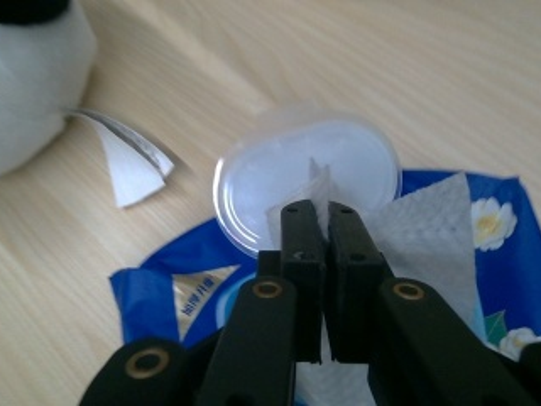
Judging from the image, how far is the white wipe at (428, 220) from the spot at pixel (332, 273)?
2.0 in
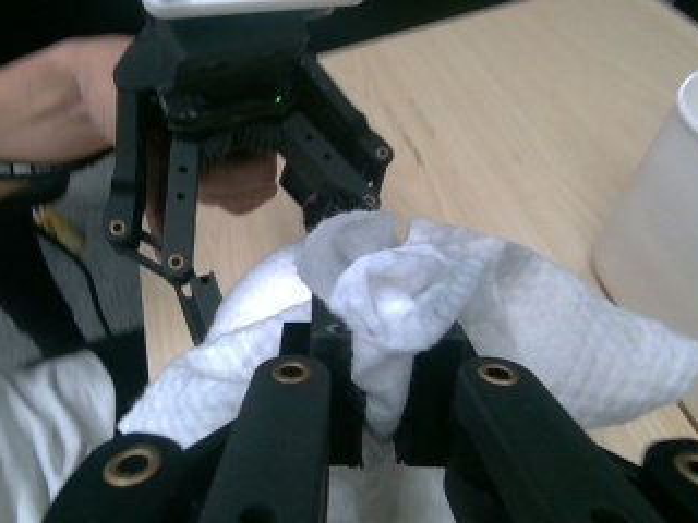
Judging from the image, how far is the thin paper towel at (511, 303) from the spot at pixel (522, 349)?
0.4 in
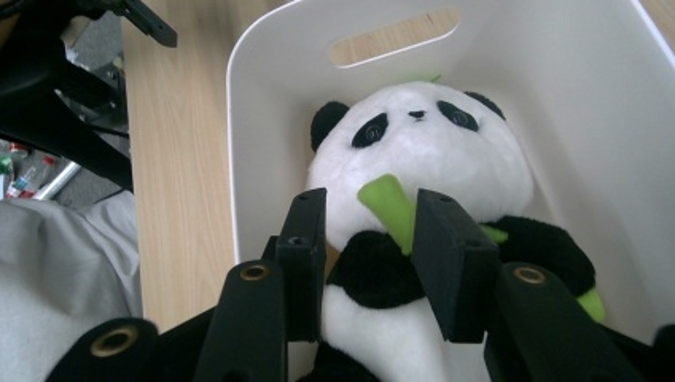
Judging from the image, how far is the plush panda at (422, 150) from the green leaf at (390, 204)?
1.4 in
